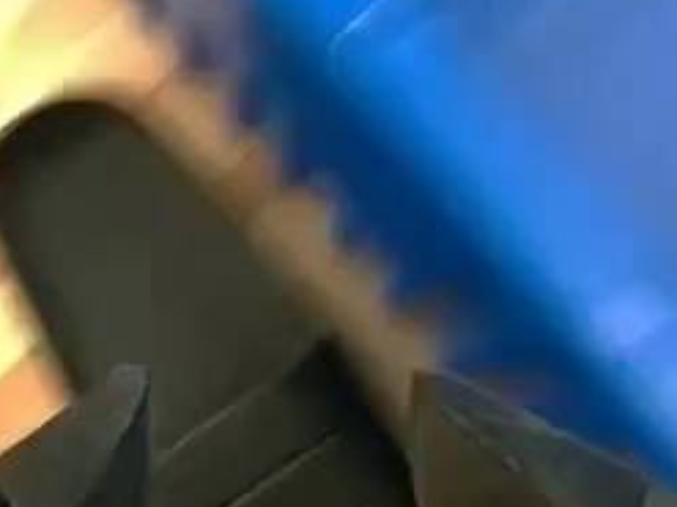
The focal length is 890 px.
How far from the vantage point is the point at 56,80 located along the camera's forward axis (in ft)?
1.145

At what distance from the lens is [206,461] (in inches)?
12.55

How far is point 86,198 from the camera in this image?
1.113 feet

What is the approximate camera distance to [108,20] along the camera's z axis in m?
0.354

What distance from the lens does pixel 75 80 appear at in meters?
0.349

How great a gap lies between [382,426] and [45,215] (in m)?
0.152

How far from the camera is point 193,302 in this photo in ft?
1.096

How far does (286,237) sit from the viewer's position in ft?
1.123

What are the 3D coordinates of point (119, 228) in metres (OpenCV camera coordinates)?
(-0.086, -0.010, 0.338)

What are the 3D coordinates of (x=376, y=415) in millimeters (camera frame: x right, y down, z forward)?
(13, 59, 330)

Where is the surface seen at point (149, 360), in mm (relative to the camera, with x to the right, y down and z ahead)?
(-72, 40, 329)

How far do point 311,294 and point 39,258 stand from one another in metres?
0.106

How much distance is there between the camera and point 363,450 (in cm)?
32.7

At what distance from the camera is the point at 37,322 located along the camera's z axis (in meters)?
0.331

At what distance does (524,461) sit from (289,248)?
10.37 inches
